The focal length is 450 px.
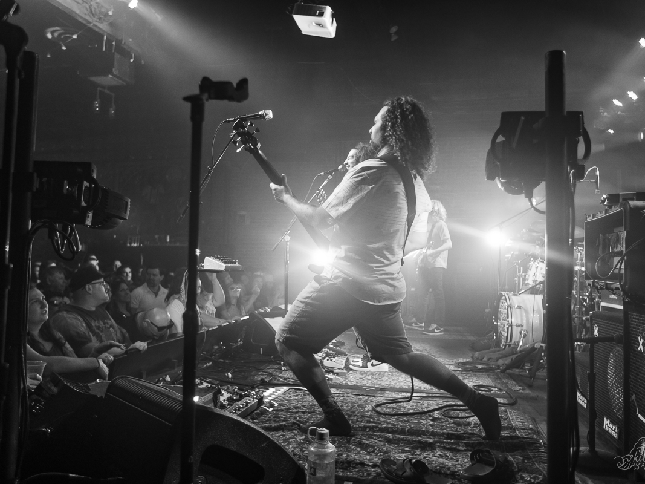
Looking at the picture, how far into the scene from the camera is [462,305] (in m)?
8.46

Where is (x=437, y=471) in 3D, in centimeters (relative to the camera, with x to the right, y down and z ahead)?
(54, 109, 214)

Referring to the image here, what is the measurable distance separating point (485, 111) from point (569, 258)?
8012mm

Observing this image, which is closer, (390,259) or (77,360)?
(390,259)

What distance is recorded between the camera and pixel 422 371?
7.93ft

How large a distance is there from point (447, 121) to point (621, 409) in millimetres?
7379

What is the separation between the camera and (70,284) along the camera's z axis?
4.10 meters

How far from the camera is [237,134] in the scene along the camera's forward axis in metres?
2.71

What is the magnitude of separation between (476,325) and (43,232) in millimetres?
9394

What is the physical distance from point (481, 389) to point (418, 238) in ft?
5.57

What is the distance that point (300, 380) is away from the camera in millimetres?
2438

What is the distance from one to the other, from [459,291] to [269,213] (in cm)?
419

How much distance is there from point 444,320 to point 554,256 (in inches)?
251

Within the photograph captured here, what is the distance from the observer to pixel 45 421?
1775mm

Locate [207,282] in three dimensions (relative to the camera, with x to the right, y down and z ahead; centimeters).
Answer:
(-170, 60, 673)

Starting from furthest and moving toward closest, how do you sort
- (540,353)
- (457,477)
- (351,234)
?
1. (540,353)
2. (351,234)
3. (457,477)

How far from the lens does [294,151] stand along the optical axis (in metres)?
9.56

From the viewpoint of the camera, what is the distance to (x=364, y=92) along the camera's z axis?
871 centimetres

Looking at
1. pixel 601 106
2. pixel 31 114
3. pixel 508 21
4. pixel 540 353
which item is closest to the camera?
pixel 31 114

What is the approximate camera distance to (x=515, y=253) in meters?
6.54

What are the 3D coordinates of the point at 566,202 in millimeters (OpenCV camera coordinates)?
(735, -118, 1354)

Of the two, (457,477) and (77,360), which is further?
(77,360)

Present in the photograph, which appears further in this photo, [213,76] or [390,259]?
[213,76]
